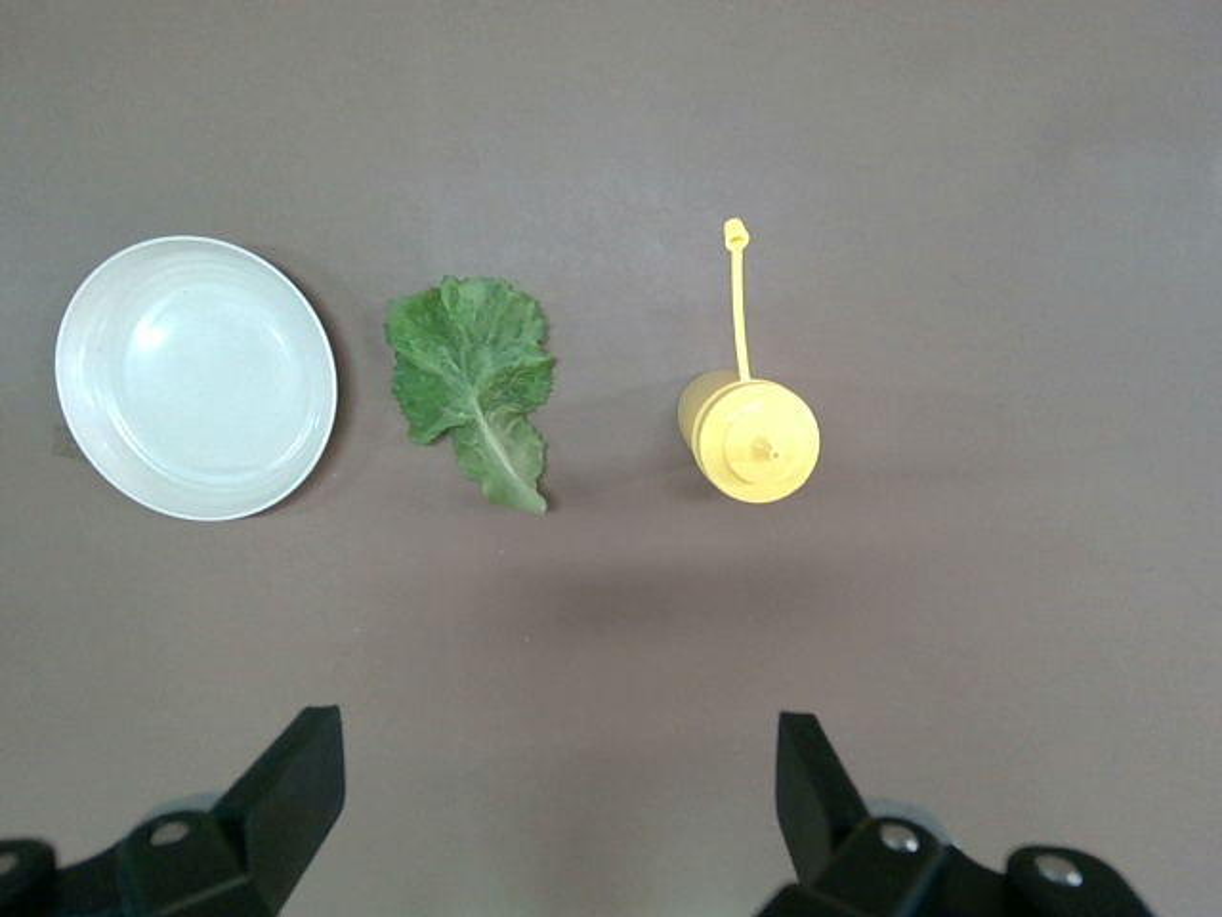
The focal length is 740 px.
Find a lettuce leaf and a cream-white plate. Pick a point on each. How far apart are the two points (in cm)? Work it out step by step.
Lettuce leaf: pixel (472, 363), depth ≈ 51.9 cm
Cream-white plate: pixel (197, 386), depth ≈ 53.5 cm
Difference across the image ≈ 20.5 cm
Depth difference = 53.5 − 51.9 = 1.6 cm
Total distance = √(difference across the image² + depth difference²) = √(20.5² + 1.6²) = 20.6 cm
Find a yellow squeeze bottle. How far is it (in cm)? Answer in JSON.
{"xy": [749, 430], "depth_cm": 36.5}
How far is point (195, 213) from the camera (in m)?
0.520
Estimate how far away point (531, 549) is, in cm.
55.6
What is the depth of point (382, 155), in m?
0.512
